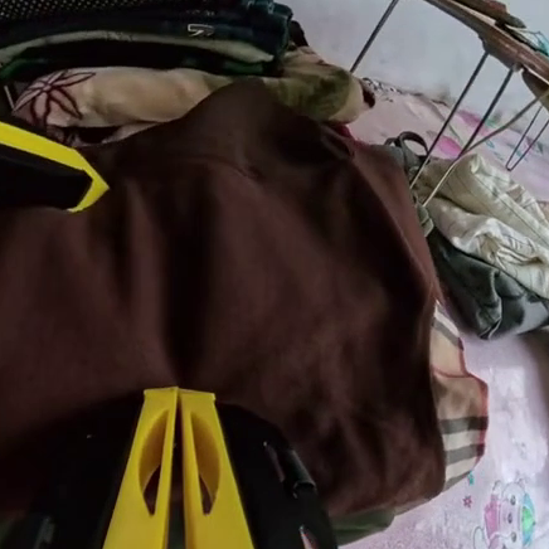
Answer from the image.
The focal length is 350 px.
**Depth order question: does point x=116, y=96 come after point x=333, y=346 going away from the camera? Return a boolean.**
true

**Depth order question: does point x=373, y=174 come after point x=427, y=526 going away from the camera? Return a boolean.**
false

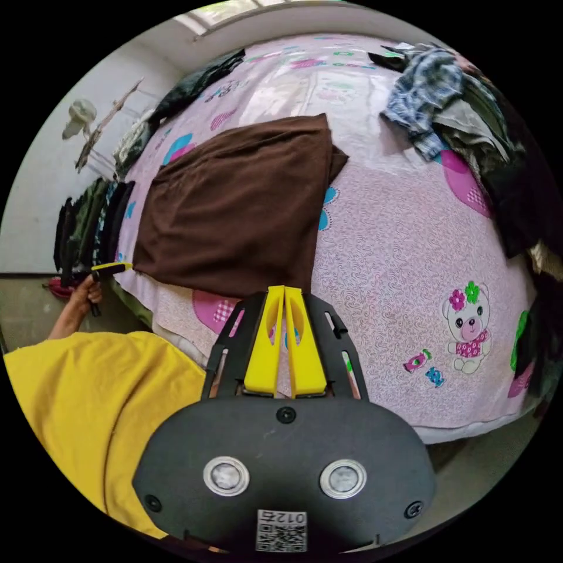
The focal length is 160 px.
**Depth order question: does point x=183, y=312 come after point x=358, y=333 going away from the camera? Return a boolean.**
true

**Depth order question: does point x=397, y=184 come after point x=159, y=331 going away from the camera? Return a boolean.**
false

